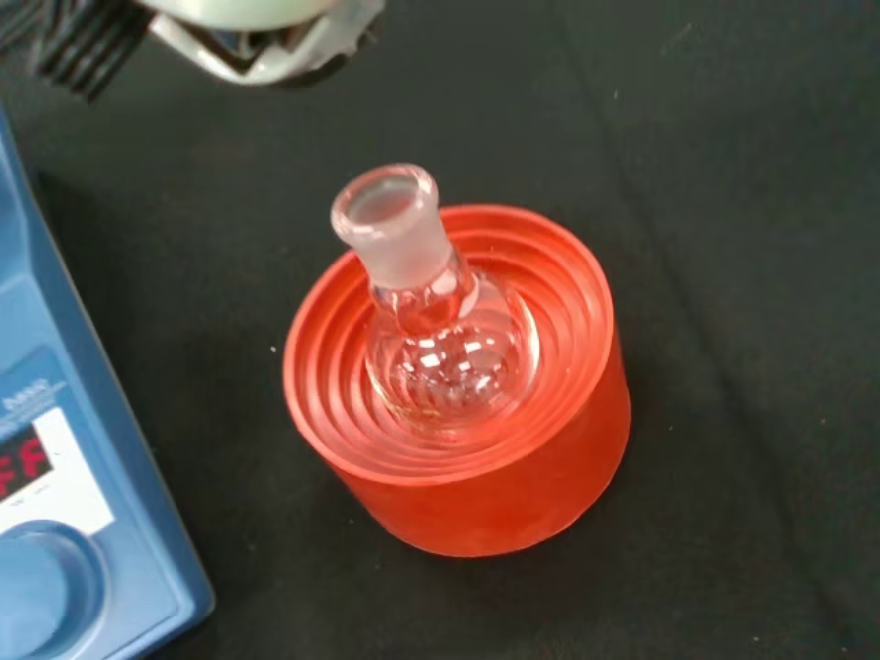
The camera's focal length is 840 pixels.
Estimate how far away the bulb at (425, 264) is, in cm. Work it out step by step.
Actual span ≈ 7.4 cm
Edges: (395, 165), (474, 422)
Span in the image = √((474 − 395)² + (422 − 165)²) = 269 px
Distance from the camera = focal length × actual span / span in the image = 840 × 7.4 / 269 = 23.1 cm
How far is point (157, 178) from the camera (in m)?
0.375
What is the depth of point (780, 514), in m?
0.232
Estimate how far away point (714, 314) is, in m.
0.270
